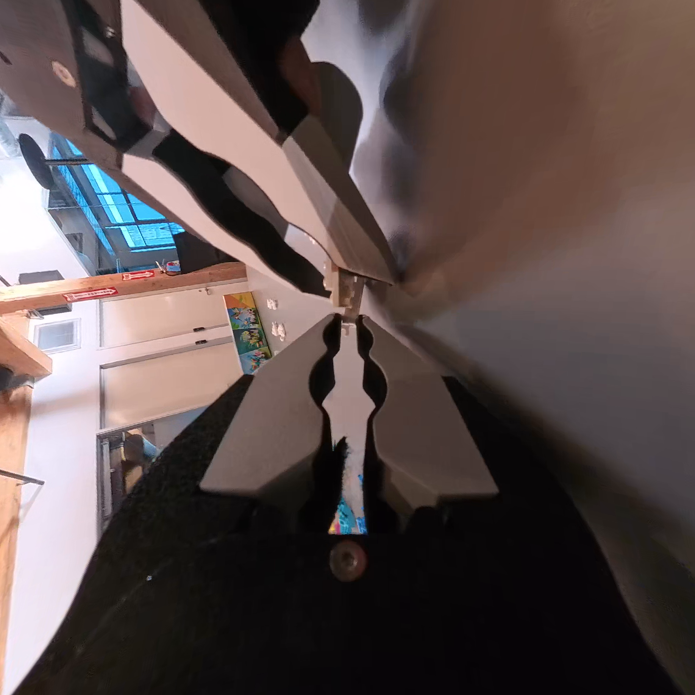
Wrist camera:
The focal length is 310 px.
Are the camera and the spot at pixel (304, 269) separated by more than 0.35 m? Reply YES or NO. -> NO.
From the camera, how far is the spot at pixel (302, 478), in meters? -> 0.068 m.
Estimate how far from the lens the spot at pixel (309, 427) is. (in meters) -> 0.078 m.
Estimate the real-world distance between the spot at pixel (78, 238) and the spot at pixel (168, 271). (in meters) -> 2.280 m.
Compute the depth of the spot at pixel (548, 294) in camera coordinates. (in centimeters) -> 7.1 cm.
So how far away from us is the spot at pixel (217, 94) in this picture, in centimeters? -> 7.5 cm.
